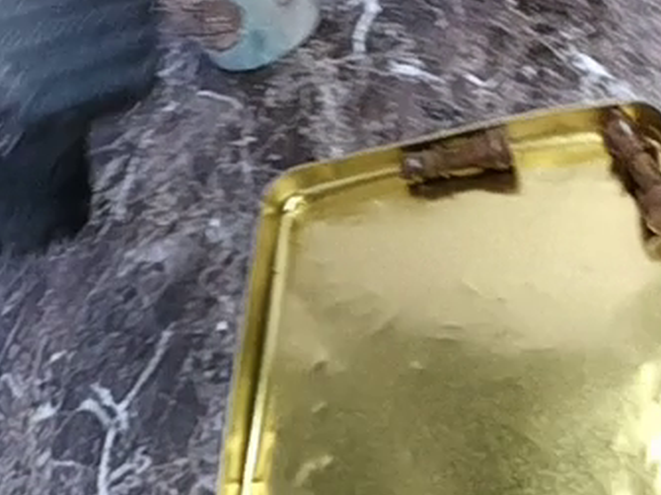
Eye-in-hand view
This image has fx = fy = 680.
The distance between the lens and the point at (579, 279) is 230 millimetres.
The distance between the lens and the point at (225, 46) is 372 millimetres.
The distance between the lens and the point at (85, 257) is 348 millimetres.
The distance between the lens and the point at (275, 377) is 256 millimetres.
The distance between the lens and the point at (20, 338) is 332 millimetres.
The distance between the lens and the point at (555, 310) is 227 millimetres.
Relative to the camera, the point at (241, 217) sits at a depth of 317 millimetres.
